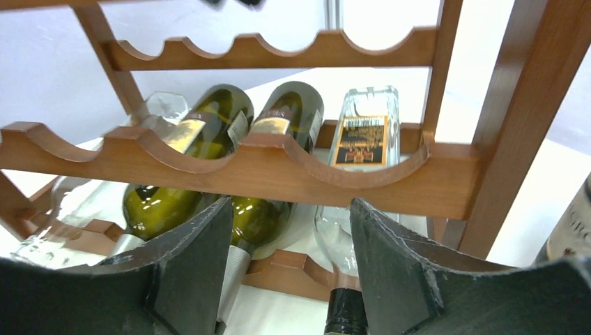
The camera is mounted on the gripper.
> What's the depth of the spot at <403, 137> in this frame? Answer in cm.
roughly 36.3 centimeters
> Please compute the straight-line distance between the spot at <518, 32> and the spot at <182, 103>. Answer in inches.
roughly 16.2 inches
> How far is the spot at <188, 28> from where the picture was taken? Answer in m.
roughly 0.537 meters
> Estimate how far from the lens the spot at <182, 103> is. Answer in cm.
roughly 43.6 centimeters
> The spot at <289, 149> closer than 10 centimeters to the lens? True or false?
false
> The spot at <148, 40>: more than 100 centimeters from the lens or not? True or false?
false
